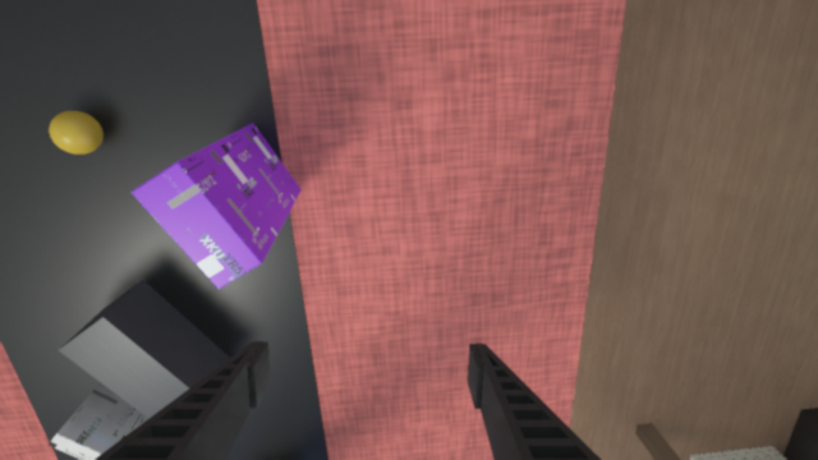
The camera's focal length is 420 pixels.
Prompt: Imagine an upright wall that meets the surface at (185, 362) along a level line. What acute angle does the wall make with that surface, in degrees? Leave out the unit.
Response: 0

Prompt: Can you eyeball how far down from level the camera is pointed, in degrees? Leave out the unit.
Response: 68

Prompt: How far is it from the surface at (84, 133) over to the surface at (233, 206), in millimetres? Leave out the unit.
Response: 211

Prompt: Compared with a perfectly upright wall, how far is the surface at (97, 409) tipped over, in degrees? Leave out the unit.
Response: 0

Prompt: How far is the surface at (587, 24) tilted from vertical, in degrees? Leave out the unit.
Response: 90

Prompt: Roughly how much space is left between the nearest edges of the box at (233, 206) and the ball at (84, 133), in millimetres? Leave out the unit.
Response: 107

